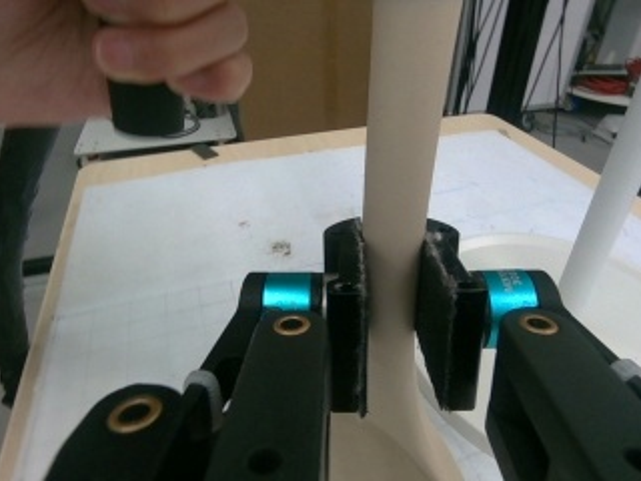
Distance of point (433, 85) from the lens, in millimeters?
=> 82 millimeters.
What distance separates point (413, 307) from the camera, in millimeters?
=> 108 millimeters.
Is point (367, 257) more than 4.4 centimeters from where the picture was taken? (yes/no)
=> Yes.
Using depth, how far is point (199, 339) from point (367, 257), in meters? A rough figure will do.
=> 0.22 meters.
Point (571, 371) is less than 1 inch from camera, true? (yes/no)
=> No.
